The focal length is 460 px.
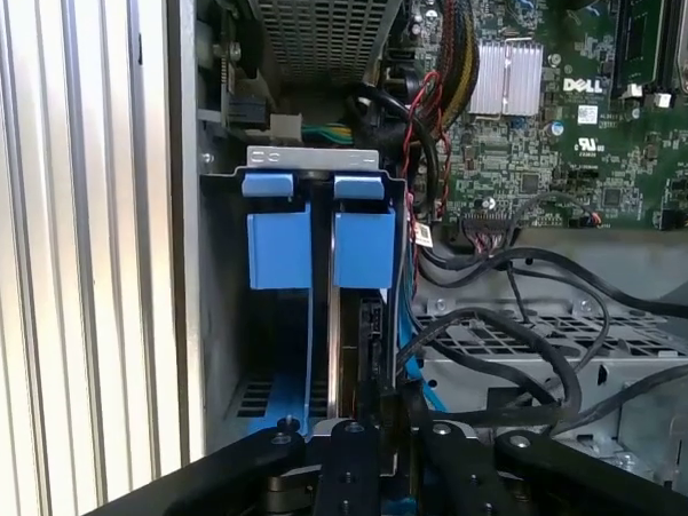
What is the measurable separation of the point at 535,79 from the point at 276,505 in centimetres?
27.4

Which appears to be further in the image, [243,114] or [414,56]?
[414,56]

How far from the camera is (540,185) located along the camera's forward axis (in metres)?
0.294

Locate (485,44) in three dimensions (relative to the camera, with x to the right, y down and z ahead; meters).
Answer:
(0.086, -0.130, 0.273)

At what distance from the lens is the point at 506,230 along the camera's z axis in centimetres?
29.3

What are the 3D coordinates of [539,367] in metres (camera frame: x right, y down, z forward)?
(0.098, 0.055, 0.223)

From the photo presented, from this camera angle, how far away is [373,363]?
0.167 metres

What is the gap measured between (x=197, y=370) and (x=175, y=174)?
0.063 metres

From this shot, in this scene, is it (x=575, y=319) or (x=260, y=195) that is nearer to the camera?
(x=260, y=195)

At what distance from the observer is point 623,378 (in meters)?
0.227

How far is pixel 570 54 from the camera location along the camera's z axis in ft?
0.928

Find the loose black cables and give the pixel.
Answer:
(522, 256)

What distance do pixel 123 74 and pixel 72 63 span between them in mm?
31

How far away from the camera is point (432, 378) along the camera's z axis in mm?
219

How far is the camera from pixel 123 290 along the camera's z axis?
30.8 centimetres

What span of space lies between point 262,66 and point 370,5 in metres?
0.054

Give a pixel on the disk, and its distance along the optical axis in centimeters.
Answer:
(362, 249), 15.6 centimeters

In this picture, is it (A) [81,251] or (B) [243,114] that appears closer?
(B) [243,114]

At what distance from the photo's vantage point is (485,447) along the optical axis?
97mm
